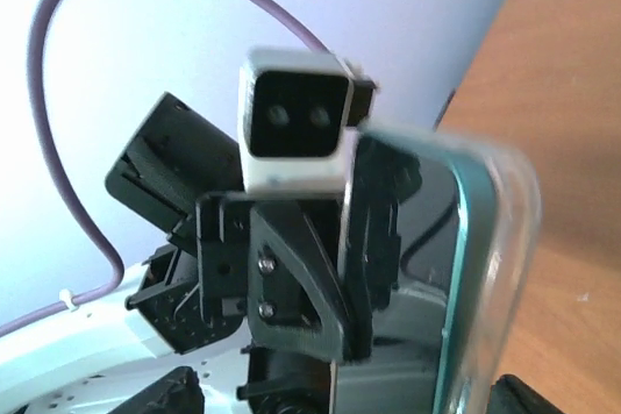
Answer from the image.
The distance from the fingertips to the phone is 43 mm.
